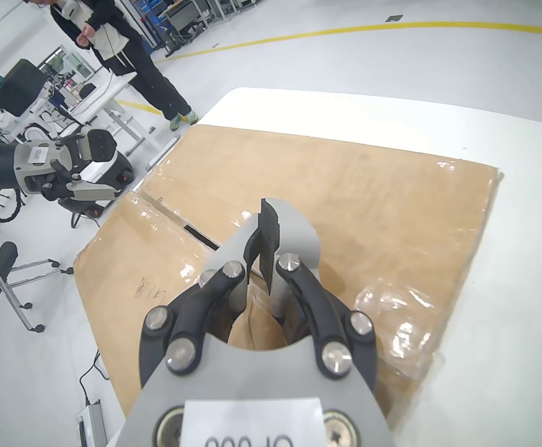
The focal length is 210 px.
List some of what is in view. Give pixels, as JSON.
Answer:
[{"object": "small pen scribble", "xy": [147, 289]}]

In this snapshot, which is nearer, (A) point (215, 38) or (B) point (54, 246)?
(B) point (54, 246)

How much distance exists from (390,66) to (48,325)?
10.288ft

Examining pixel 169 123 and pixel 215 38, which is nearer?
pixel 169 123

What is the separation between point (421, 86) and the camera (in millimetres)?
1155

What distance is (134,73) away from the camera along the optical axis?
146.8cm

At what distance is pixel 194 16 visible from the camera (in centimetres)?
379.8

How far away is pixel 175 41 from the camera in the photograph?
385.9cm

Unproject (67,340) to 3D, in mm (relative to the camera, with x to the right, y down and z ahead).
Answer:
(-1363, 789, 1261)

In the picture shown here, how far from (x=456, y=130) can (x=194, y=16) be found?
18.876 feet

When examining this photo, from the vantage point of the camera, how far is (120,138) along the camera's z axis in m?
2.631

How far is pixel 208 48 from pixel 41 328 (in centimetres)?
411.2

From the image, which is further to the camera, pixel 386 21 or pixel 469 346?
pixel 386 21

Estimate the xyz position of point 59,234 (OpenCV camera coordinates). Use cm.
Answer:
(-223.1, 12.6, 198.3)

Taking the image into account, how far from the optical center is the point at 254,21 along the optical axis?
2886mm

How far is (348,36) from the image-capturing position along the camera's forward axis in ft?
5.599

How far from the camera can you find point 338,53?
1639 mm

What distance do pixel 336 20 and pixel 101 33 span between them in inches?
84.80
